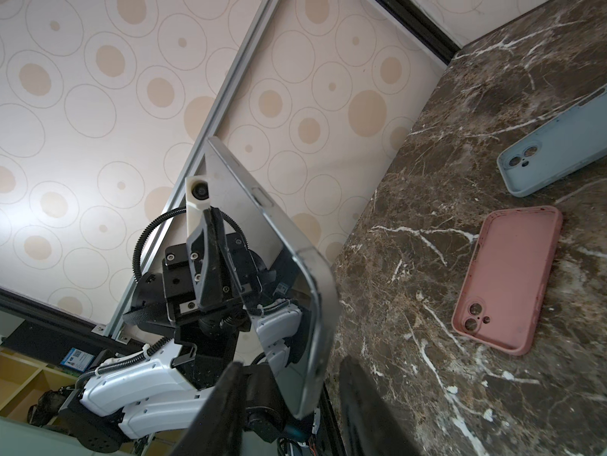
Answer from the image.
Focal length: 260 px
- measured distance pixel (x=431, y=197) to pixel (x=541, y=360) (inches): 10.8
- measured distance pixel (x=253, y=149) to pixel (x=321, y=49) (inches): 10.7
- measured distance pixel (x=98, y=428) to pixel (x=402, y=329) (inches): 17.7
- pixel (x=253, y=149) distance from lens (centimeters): 63.0
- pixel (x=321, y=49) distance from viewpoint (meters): 0.607
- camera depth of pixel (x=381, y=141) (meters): 0.684
